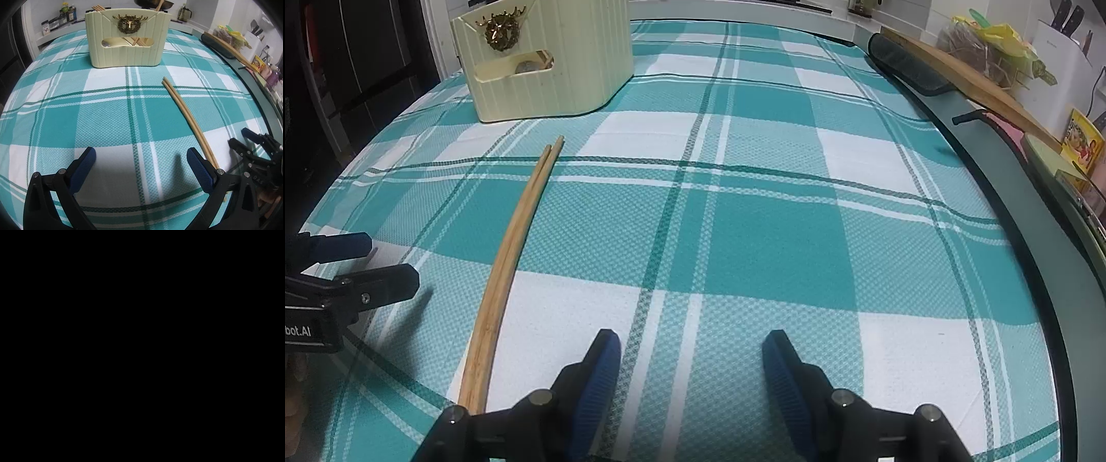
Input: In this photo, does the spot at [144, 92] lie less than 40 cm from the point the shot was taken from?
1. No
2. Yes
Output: 2
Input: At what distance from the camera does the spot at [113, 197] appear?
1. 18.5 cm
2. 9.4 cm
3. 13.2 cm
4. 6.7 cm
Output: 2
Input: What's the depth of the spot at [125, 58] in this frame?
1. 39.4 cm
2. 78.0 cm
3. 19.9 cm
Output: 3
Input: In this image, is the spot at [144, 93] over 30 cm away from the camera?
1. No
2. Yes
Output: 1
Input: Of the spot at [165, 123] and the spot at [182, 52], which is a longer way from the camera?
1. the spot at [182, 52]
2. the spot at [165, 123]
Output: 1
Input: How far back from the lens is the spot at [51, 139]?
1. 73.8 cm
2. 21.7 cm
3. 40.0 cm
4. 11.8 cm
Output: 4
